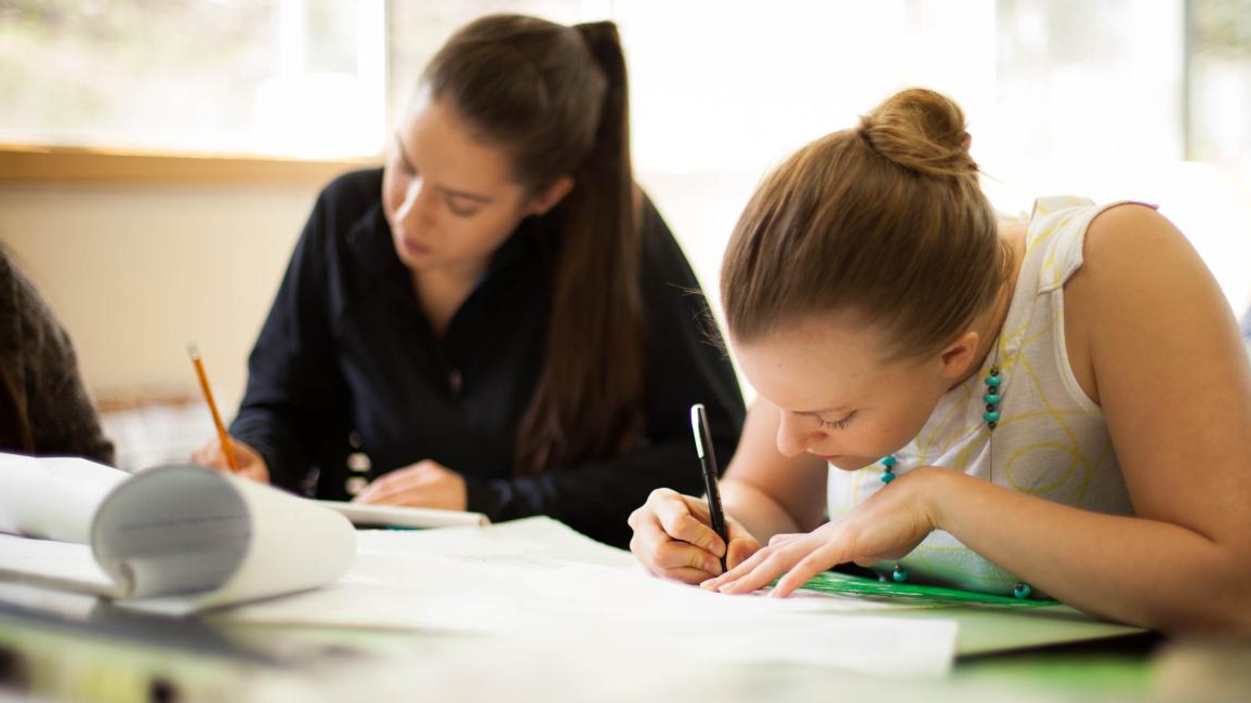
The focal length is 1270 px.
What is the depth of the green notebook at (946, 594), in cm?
96.5
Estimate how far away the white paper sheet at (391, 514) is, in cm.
118.4
